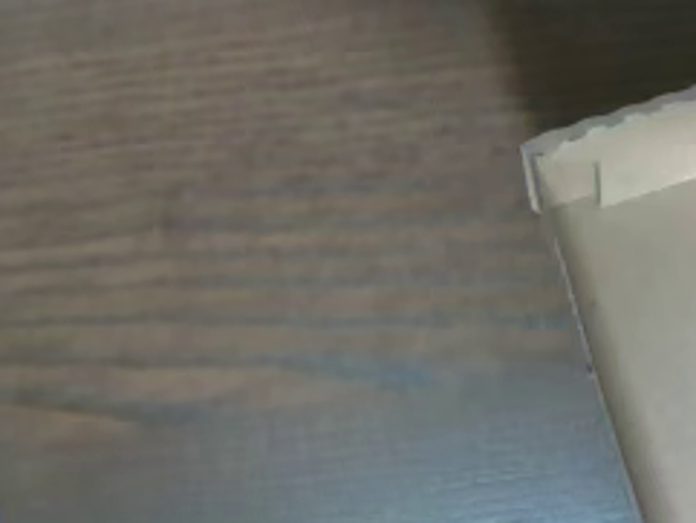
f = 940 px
> depth from camera for point (200, 426)
34.5 centimetres
> What's the z-distance of point (90, 333) from the camera?
35.3 centimetres
> What depth does the camera see point (27, 455) at?
35.4 centimetres
